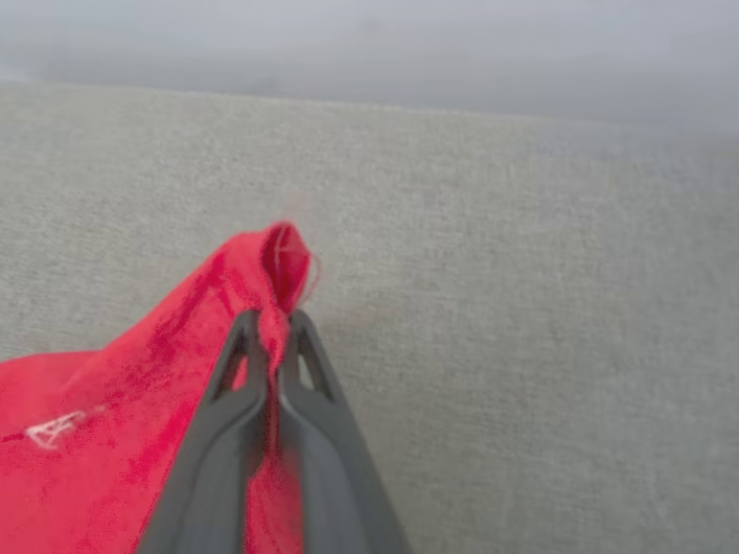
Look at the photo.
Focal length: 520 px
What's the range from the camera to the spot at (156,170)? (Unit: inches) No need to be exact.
10
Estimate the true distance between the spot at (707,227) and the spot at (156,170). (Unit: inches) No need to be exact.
10
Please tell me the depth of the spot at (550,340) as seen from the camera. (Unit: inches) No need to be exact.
9
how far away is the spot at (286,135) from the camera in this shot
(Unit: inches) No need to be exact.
11
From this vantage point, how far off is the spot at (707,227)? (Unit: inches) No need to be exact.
10
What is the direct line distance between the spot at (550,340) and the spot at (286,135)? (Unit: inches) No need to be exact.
6
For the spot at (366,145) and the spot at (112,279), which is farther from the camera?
spot at (366,145)
